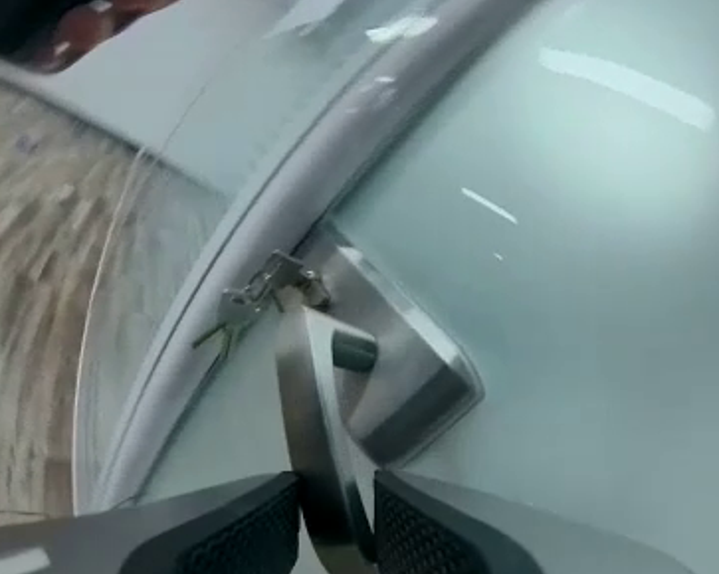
**Distance, point (525, 222) to the handle @ (319, 430) (centimeters)?**
I'd say 11.9 centimeters.

**Could you estimate how far the handle @ (319, 430) is from the camera (centimeters)?**
Close to 9.5 centimeters.

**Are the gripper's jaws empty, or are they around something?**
They are around the metal door handle.

**Quick one: depth of point (161, 341) (centimeters)?**
Around 22.2 centimeters.

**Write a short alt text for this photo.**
A gripper with dark textured pads reaches around a metal handle on a frosted glass door, with keys hanging by the lock.

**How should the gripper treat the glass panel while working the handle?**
It should move gently and avoid knocking its hard jaws against the glass, which could scratch or crack.

**Is point (618, 388) at a shallower depth than point (246, 450)? (yes/no)**
Yes

